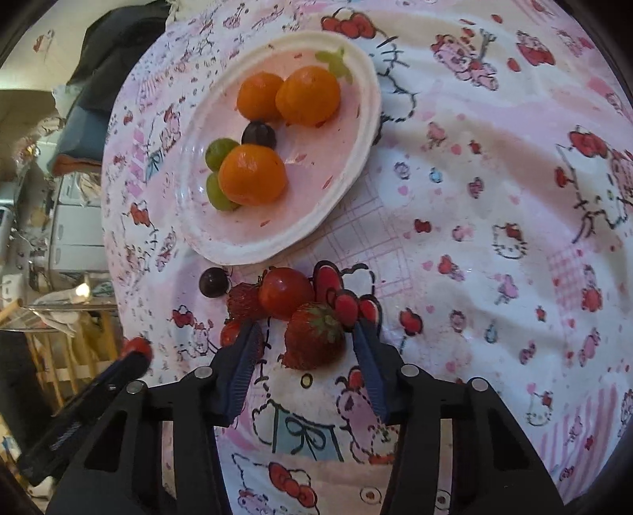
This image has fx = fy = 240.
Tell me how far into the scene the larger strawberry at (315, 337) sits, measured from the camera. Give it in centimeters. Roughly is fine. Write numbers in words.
Eleven centimetres.

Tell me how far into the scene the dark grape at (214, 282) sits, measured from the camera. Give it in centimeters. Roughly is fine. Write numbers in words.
Eighteen centimetres.

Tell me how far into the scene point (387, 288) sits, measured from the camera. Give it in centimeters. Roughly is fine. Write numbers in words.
Twelve centimetres.

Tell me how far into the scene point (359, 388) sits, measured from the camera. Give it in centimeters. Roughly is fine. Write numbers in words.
Eleven centimetres.

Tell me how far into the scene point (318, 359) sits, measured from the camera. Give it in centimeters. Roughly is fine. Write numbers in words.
Twelve centimetres.

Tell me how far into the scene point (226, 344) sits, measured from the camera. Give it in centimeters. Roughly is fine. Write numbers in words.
Sixteen centimetres.

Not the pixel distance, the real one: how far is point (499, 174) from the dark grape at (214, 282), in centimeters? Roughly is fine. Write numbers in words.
Twenty centimetres.

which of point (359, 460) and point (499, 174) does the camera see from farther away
Point (359, 460).

